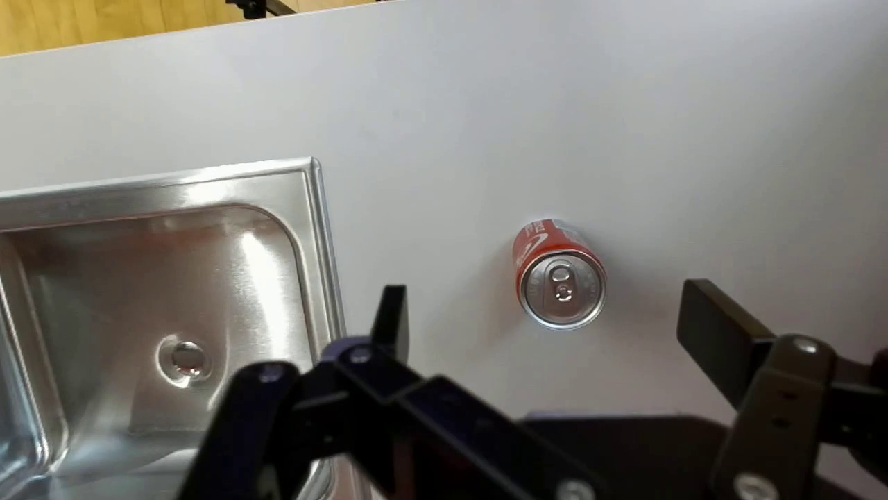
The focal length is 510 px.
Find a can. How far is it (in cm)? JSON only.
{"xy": [559, 269], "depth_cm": 31.7}
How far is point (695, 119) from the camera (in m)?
0.389
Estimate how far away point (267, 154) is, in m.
0.424
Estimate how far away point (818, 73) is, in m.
0.375
